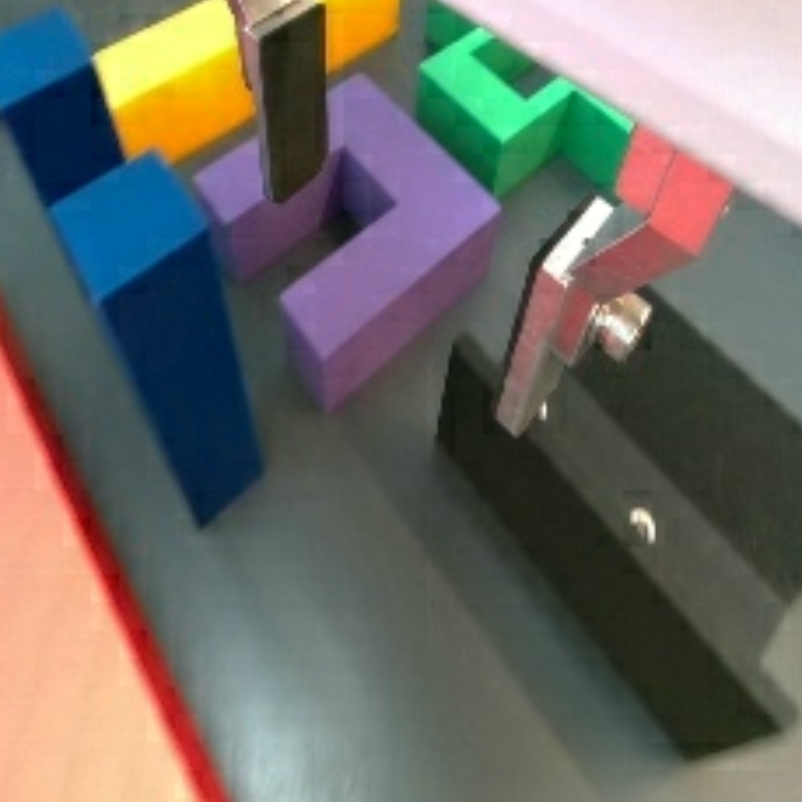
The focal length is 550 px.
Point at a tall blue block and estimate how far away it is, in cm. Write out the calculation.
Location: (138, 246)
Edges: (125, 363), (226, 315)
Span in the image = sqrt((226 - 125)^2 + (363 - 315)^2) = 112 px
Actual span ≈ 2.9 cm
Distance = focal length * actual span / span in the image = 550 * 2.9 / 112 = 14.2 cm
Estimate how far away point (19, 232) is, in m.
0.275
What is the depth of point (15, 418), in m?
0.166
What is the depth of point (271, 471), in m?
0.220
